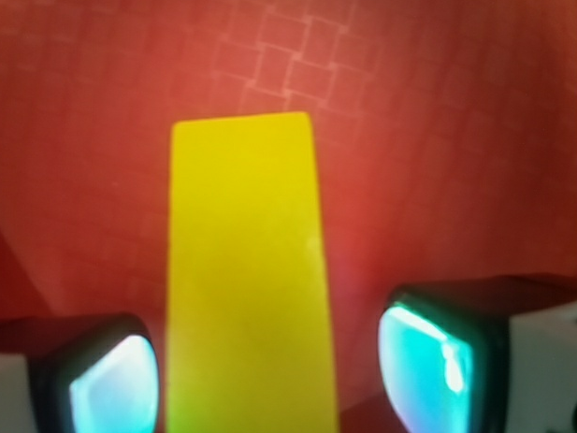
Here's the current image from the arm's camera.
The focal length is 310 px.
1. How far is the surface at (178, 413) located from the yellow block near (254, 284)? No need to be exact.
0.03 m
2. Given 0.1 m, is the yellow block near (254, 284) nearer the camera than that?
yep
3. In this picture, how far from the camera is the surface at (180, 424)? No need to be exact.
0.06 m
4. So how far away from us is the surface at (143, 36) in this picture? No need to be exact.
0.07 m
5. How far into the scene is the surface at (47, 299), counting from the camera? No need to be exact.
0.08 m
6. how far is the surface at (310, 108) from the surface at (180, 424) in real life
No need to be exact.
0.08 m
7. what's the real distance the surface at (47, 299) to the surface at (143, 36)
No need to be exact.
0.08 m
